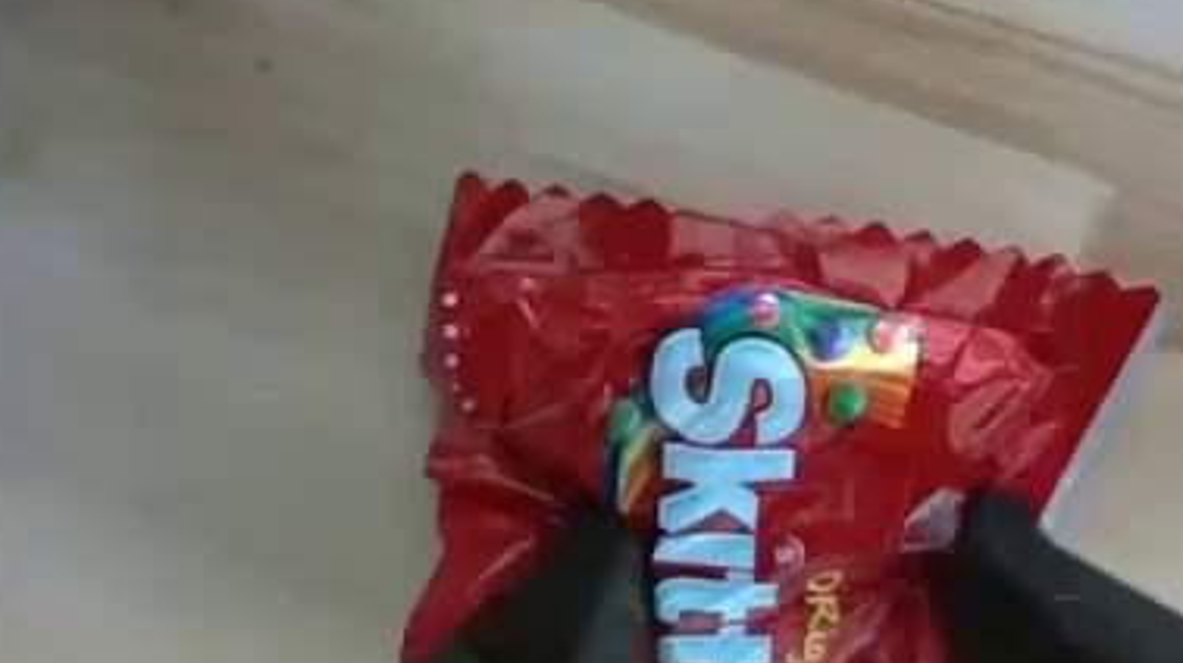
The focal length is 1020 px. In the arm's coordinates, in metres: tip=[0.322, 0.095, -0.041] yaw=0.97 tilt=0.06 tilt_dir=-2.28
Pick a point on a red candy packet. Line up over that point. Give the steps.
Red candy packet: pixel (774, 376)
Going straight down, the gripper lands at: (823, 559)
Error right in the picture ≈ -0.006 m
Error up in the picture ≈ 0.023 m
Picture right, in the arm's axes = (cos(yaw), sin(yaw)) = (cos(0.97), sin(0.97)) = (0.565, 0.825)
Picture up, in the arm's axes = (-sin(yaw), cos(yaw)) = (-0.825, 0.565)
Move = error right × picture right + error up × picture up = -0.006 × (0.565, 0.825) + 0.023 × (-0.825, 0.565) = (-0.022, 0.008) m
Goal = tip + move = (0.322, 0.095) + (-0.022, 0.008) = (0.300, 0.103) m
Distance to move = √((-0.022)² + 0.008²) = 0.023 m
Lined up before the move (within 0.02 m)? 0.023 ≥ 0.02, so no
